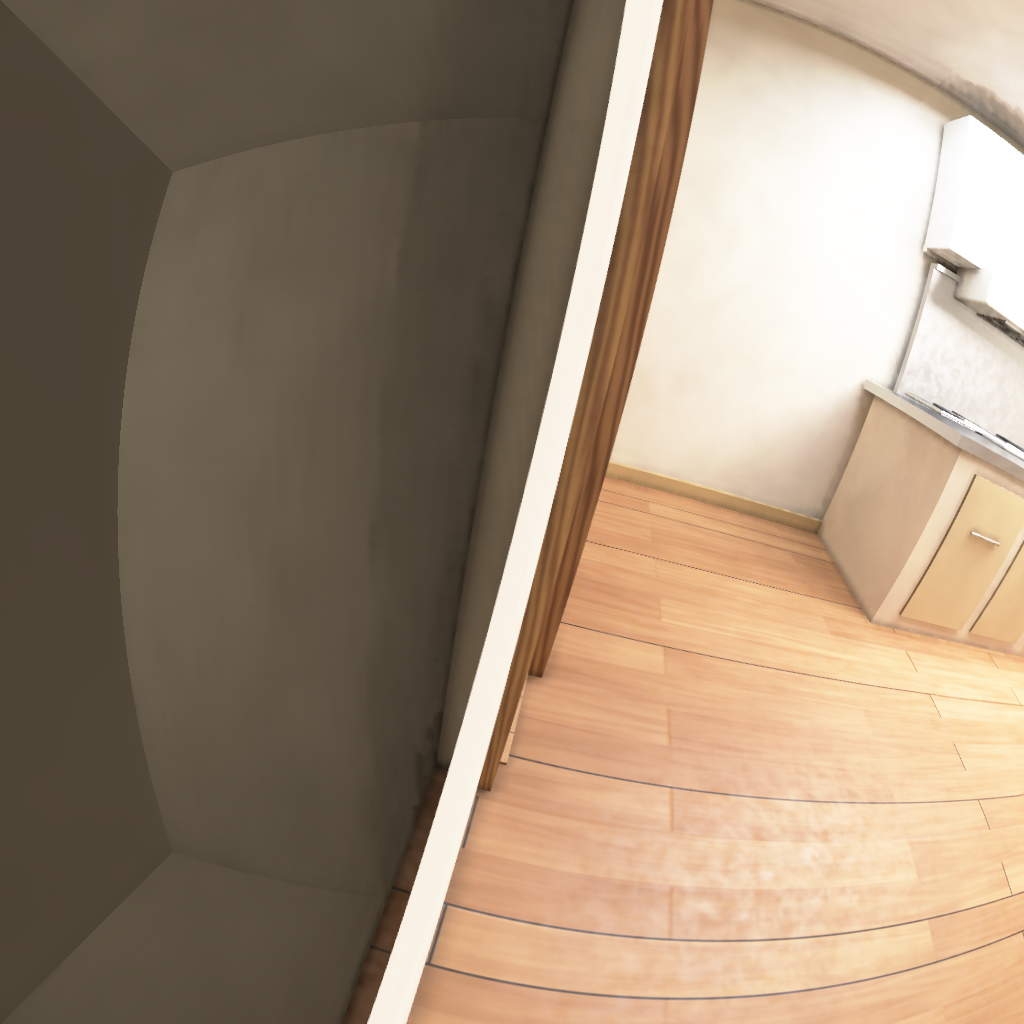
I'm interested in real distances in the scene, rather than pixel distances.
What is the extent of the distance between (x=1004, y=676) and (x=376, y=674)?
2.85 metres

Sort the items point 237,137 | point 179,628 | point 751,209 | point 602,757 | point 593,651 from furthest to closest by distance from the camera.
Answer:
point 751,209, point 593,651, point 602,757, point 179,628, point 237,137

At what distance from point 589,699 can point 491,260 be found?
1.14m

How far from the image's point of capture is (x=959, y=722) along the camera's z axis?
125.9 centimetres

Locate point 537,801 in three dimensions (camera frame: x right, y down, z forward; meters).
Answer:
(0.055, 0.628, 0.965)

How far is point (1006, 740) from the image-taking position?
116.0cm

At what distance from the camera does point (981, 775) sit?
1028 mm

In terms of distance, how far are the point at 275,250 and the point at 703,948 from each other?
117.6 cm

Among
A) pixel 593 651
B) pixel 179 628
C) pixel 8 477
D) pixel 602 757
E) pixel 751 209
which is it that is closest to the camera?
pixel 8 477

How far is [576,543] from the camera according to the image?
42.78 inches

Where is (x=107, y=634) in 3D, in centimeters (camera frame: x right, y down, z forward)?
(-10.5, 3.2, 9.8)

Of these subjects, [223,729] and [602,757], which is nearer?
[223,729]

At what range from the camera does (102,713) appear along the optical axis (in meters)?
0.10

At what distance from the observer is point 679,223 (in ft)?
6.53

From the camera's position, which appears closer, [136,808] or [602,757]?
[136,808]

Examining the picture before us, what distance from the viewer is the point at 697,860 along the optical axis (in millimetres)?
860

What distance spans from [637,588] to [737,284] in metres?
1.53

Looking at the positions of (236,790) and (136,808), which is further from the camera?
(236,790)

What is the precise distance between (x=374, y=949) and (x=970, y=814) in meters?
1.72

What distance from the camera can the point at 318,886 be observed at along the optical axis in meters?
0.31

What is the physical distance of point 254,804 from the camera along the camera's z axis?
7.63 inches

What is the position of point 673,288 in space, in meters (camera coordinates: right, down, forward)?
(0.768, -1.063, 2.143)

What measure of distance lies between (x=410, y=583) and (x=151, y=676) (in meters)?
0.31
